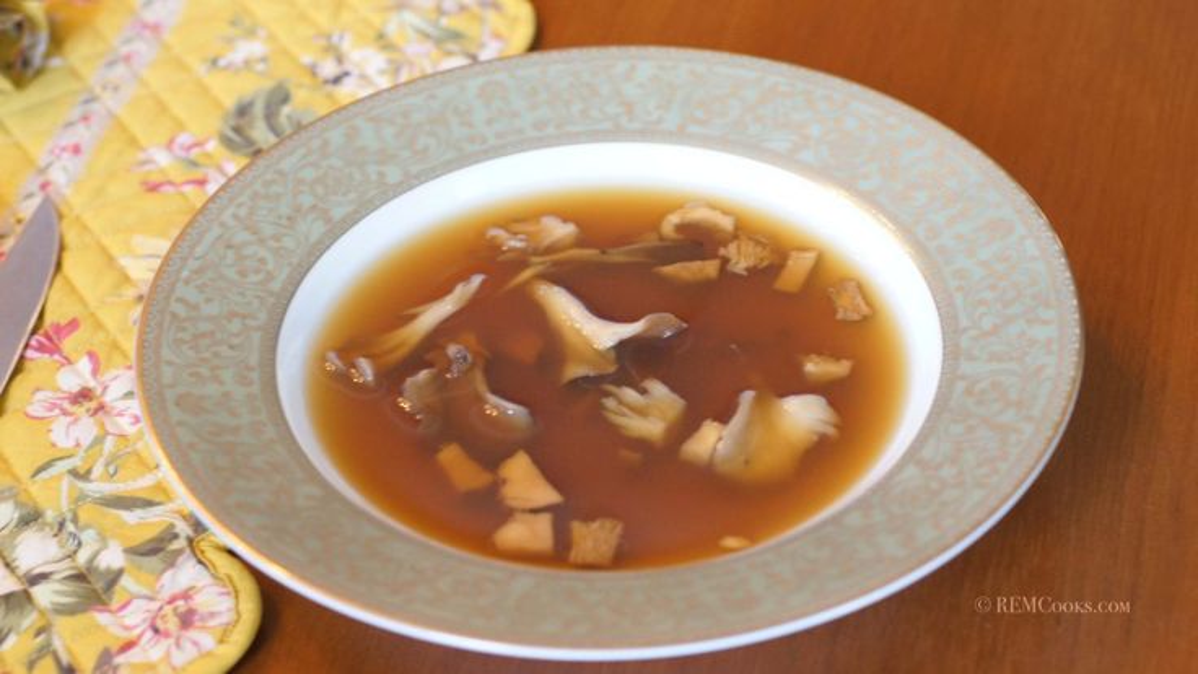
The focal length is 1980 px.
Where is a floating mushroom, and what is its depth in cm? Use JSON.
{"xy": [593, 331], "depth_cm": 51.0}
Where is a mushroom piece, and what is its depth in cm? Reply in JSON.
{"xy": [399, 337], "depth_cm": 51.5}
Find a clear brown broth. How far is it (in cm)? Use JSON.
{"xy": [572, 414], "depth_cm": 48.9}
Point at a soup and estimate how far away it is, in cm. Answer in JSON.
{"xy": [606, 381], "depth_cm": 49.7}
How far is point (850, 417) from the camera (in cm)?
48.4
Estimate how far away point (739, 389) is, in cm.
49.3
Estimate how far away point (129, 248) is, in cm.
55.6
